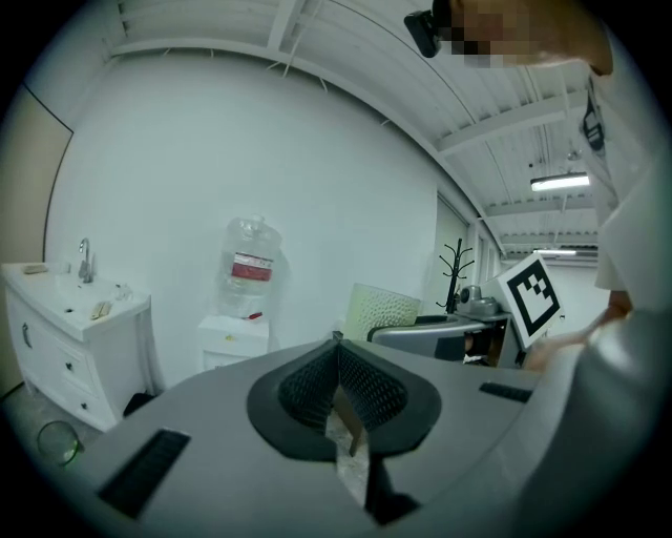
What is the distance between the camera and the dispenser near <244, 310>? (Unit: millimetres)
roughly 618 mm
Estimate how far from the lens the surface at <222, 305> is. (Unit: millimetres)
roughly 583 mm
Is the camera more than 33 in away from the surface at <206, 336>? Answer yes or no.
no
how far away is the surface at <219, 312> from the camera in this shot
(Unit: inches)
roughly 23.6 in
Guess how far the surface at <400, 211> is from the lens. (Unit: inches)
roughly 53.9 in
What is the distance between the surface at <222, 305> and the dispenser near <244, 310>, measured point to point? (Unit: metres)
roughly 0.099 m
